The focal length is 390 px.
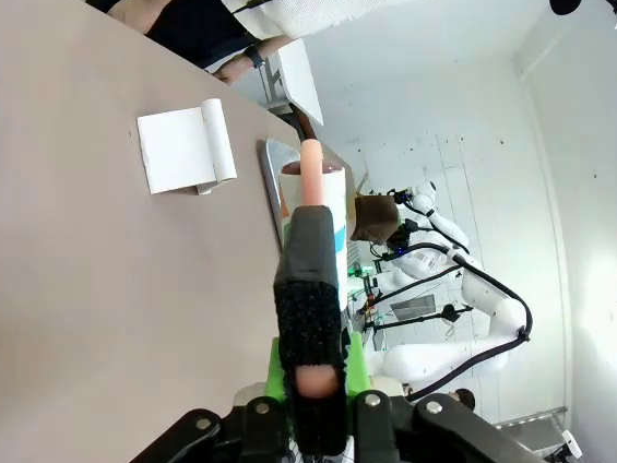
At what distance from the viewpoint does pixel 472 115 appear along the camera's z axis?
4091 mm

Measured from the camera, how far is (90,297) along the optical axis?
1.090 ft

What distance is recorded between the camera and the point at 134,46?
1.552 ft

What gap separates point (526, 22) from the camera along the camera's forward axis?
3.24 metres

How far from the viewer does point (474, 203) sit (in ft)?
13.22

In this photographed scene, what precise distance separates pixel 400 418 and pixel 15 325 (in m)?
0.29

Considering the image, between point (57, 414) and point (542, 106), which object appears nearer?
point (57, 414)

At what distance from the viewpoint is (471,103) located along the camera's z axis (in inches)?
161.49

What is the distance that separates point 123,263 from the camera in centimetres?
39.1

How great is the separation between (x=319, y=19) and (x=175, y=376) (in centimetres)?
73.1

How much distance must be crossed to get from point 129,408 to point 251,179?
0.55m

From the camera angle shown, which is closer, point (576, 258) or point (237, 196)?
point (237, 196)

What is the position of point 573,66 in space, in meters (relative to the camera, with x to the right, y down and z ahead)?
(2.291, -1.485, 2.681)

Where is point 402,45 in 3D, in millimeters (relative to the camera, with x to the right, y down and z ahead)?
(1008, -2030, 3885)

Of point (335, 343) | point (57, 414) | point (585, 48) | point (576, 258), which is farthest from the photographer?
point (576, 258)

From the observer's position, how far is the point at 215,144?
0.49 meters

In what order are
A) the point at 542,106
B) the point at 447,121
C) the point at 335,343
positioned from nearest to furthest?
1. the point at 335,343
2. the point at 542,106
3. the point at 447,121

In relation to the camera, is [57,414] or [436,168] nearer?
[57,414]

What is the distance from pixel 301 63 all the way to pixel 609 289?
2940mm

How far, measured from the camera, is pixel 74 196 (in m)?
0.34

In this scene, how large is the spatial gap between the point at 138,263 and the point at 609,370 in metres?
3.65

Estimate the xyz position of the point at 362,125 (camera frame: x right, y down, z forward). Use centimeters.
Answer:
(62.4, -125.5, 449.3)

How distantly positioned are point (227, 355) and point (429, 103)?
14.212 ft
